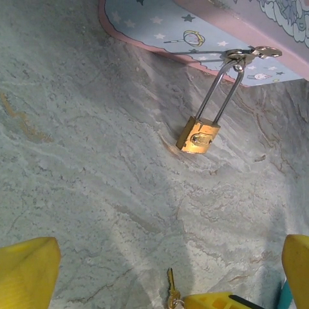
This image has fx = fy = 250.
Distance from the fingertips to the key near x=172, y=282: 13.1 cm.
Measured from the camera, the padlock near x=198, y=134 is 18.5 cm away.
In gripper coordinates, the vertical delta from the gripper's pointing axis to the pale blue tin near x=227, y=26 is 7.5 cm up.
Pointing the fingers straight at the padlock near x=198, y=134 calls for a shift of 2.1 cm right and 0.5 cm up.
